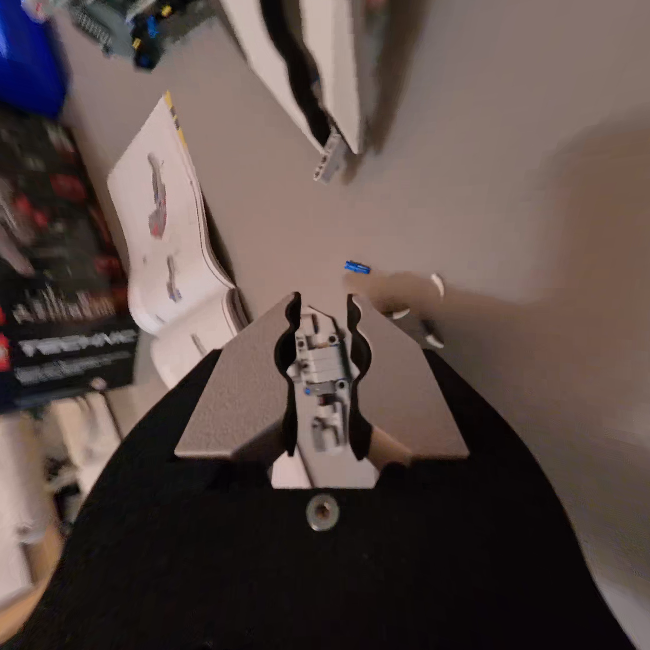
<question>distance from camera to the beam seen at column 328, row 165? Measure in cm. Number only.</question>
<answer>15.4</answer>
<question>How much depth separates the blue pin seen at column 357, row 267 from the dark printed box seen at column 60, row 263? Measure in cm. Number only.</question>
<answer>8.9</answer>
<question>Is the blue bin seen at column 28, row 52 farther from the camera than pixel column 636, row 472? Return a boolean.</question>
<answer>True</answer>
<question>What is the distance between the camera and pixel column 510, row 87? Measure in cm. Number only.</question>
<answer>13.5</answer>
<question>distance from camera to the assembly seen at column 323, row 369? Measure in cm. Number only.</question>
<answer>18.6</answer>
<question>Distance of the blue bin seen at column 28, row 52 relative to the blue pin seen at column 357, row 267? Measure in cm. Number only.</question>
<answer>45.3</answer>
